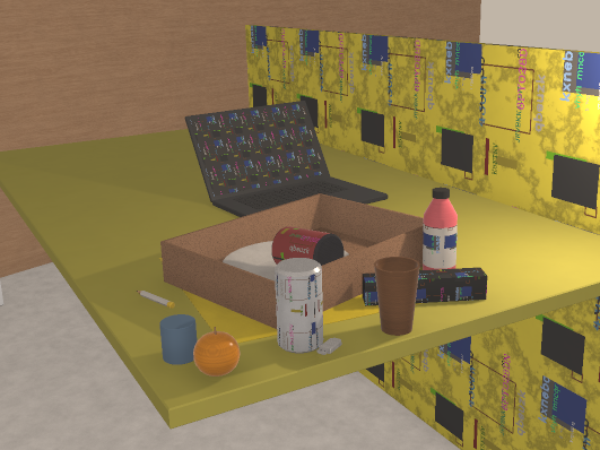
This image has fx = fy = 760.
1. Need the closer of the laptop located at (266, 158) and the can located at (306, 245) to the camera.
the can
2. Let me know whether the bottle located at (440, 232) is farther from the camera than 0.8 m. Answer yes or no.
yes
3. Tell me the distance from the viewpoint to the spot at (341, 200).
1.55 m
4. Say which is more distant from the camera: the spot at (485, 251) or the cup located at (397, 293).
the spot at (485, 251)
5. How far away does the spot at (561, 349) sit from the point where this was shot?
1.67 m
